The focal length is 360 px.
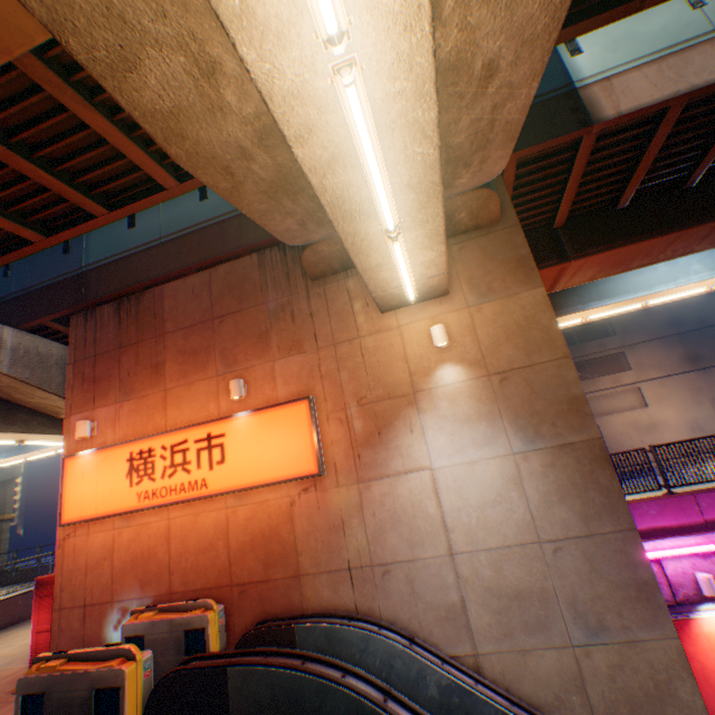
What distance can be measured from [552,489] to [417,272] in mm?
4528

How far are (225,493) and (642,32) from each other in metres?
13.8

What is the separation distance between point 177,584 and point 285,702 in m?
4.48

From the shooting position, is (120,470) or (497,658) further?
(120,470)

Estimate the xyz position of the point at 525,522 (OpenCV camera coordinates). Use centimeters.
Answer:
(294, 289, 626)

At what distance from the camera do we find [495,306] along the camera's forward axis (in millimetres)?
7328

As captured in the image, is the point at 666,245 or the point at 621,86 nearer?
the point at 621,86

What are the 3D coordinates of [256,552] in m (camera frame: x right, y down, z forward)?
(-2.08, 4.02, 7.37)

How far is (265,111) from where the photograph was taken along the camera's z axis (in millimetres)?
3836

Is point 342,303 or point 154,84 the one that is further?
point 342,303

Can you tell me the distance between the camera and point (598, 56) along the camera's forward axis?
8.16 m

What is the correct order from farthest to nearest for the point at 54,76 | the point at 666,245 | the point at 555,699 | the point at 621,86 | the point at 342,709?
the point at 666,245, the point at 621,86, the point at 555,699, the point at 54,76, the point at 342,709

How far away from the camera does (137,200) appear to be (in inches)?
297

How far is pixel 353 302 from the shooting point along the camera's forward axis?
8.20 metres

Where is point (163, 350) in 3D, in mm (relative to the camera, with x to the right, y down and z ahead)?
(-5041, -189, 9297)

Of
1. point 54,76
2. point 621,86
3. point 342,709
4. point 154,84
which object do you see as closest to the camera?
point 154,84

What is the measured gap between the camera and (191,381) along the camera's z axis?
8828mm

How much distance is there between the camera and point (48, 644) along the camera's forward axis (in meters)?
8.27

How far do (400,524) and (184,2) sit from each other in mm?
7513

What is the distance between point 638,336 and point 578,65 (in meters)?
27.4

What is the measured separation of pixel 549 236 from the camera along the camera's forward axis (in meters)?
11.0

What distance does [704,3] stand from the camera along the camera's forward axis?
7773mm

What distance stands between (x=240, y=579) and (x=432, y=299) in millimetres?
7051
